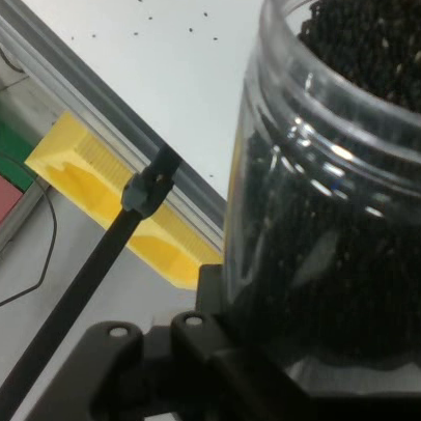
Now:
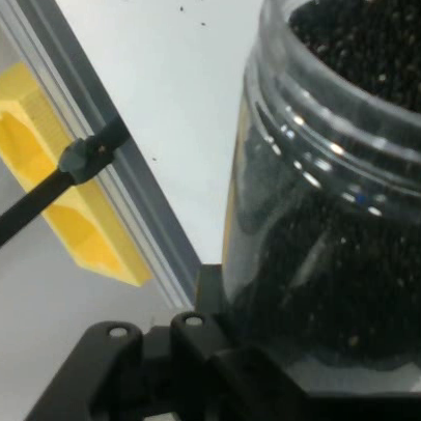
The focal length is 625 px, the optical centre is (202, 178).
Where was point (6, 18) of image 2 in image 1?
[41, 76]
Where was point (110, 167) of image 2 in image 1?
[175, 189]
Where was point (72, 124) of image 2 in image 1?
[129, 158]
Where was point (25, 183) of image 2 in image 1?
[102, 221]
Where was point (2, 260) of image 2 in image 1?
[107, 293]
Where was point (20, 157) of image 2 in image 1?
[91, 199]
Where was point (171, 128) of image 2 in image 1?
[217, 143]
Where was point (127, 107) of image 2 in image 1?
[170, 133]
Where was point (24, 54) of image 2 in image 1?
[66, 104]
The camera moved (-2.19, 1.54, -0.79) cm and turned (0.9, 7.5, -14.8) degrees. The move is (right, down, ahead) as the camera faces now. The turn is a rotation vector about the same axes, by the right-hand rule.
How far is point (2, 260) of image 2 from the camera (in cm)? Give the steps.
In image 1: (107, 293)
Lens distortion: small
With the camera's turn undone = (107, 293) rotated by (-0.9, -7.5, 14.8) degrees = (-7, 267)
Shift in x = -7 - 2 = -9 px, too small to triangulate
Depth by eye ≈ 145.6 cm
